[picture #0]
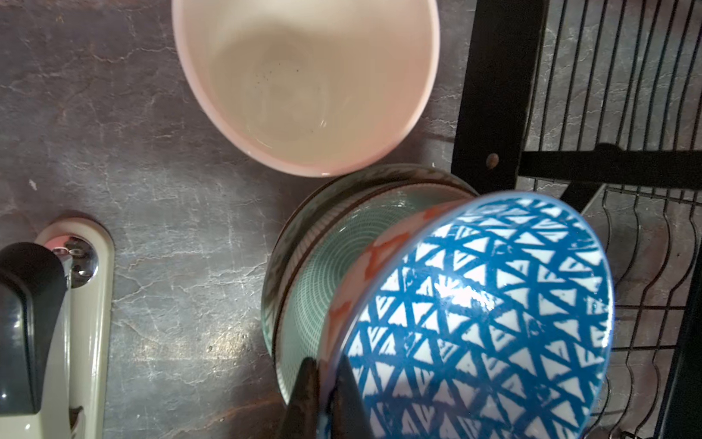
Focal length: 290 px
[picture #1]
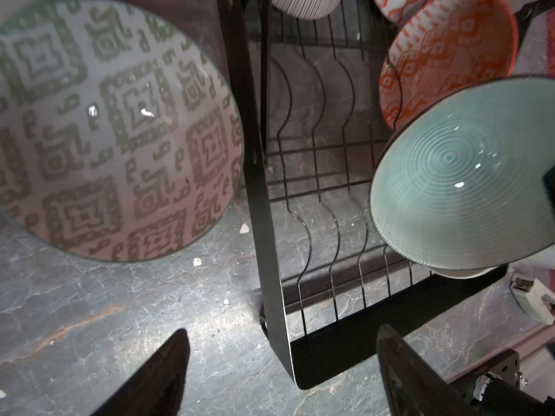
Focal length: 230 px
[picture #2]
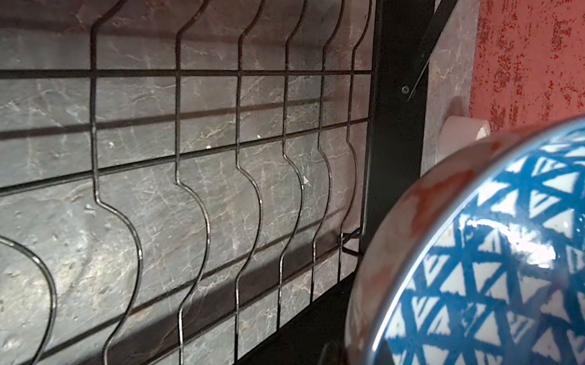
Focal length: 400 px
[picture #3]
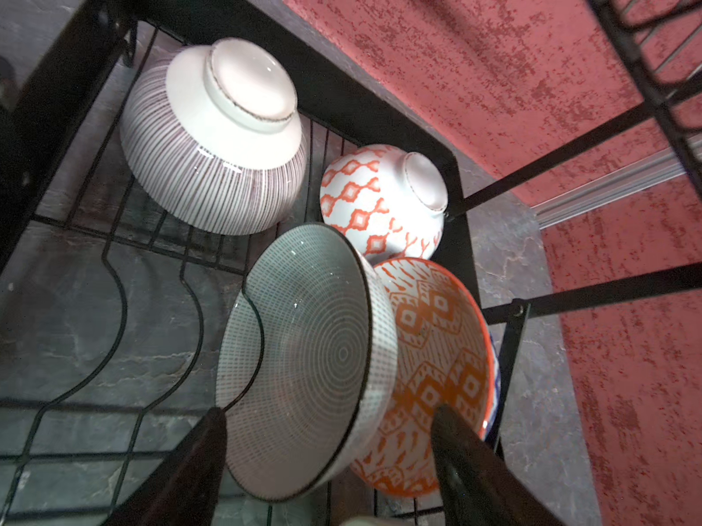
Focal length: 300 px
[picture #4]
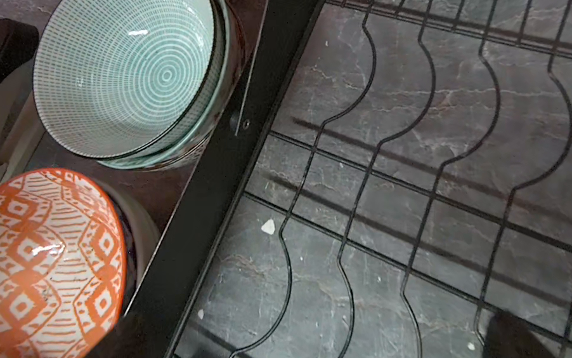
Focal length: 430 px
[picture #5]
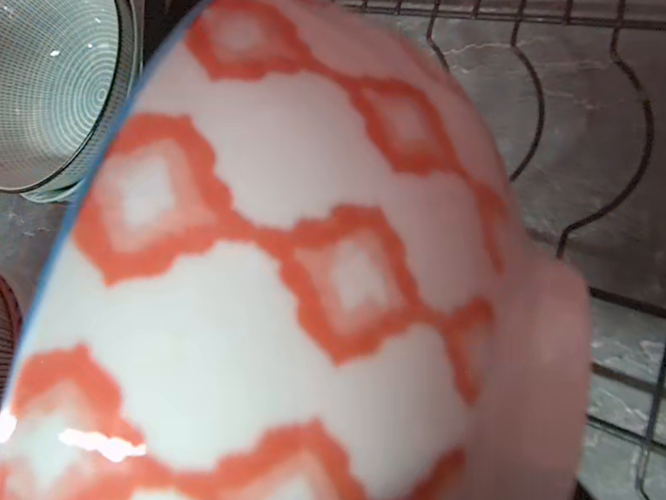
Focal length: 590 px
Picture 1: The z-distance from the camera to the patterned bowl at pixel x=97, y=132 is 15.1 cm.
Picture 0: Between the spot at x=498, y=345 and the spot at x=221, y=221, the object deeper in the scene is the spot at x=221, y=221.
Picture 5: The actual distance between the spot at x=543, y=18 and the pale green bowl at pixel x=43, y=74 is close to 26.1 cm.
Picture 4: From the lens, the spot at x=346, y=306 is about 25.3 cm away.
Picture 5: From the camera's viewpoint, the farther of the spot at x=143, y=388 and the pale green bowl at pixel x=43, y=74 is the pale green bowl at pixel x=43, y=74.
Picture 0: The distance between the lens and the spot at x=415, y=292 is 14.0 cm.
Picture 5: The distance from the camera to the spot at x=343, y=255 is 6.1 cm.
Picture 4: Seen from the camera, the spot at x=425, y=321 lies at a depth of 23.7 cm.
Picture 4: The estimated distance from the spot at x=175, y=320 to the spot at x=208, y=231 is 4.7 cm.
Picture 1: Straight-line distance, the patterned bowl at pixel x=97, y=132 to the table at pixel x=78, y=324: 13.1 cm.
